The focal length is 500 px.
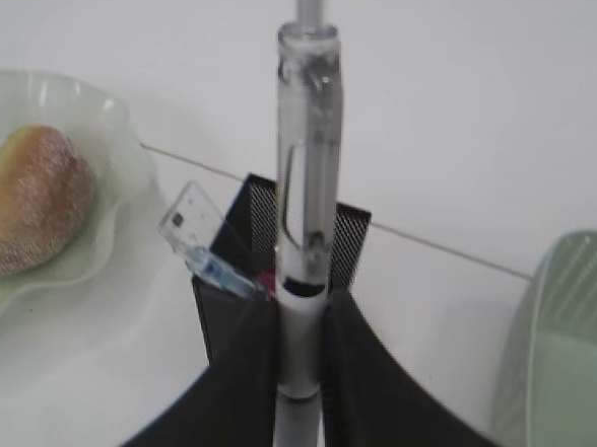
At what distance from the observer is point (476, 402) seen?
0.32 m

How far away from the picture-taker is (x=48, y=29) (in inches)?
20.19

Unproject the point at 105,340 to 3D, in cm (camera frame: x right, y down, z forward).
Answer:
(-12.6, 7.6, 33.1)

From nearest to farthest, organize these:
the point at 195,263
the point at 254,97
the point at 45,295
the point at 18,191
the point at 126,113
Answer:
1. the point at 195,263
2. the point at 18,191
3. the point at 45,295
4. the point at 126,113
5. the point at 254,97

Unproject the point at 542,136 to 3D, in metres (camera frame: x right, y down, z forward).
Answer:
(0.225, -0.081, 0.458)

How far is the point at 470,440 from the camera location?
6.4cm

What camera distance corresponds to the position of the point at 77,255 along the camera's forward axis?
1.181 ft

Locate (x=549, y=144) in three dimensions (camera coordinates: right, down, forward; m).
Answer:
(0.229, -0.072, 0.452)

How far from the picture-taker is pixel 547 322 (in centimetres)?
33.7

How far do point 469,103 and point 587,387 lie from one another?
0.889 feet

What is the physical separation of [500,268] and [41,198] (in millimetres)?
324

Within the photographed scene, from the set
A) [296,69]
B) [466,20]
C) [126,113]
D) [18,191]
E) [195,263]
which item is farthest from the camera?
[466,20]

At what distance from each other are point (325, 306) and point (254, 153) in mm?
334

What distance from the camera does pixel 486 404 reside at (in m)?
0.32

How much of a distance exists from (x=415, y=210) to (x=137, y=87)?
0.927ft

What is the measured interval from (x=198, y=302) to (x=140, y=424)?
103 mm

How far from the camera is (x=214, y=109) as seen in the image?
458 millimetres

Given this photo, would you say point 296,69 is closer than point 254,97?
Yes

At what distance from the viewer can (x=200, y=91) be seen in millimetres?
470

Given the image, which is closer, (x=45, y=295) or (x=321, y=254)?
(x=321, y=254)

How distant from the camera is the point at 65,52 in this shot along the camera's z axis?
49.4 cm

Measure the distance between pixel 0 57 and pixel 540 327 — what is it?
0.53 meters

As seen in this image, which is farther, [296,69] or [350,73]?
[350,73]
